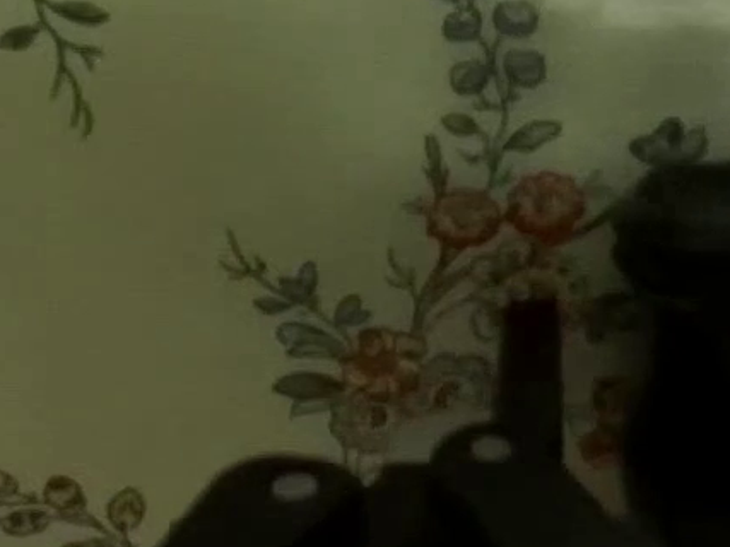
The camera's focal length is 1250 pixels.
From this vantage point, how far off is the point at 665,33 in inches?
about 6 inches

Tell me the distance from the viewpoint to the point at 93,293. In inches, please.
about 7 inches

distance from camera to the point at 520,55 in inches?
about 6 inches

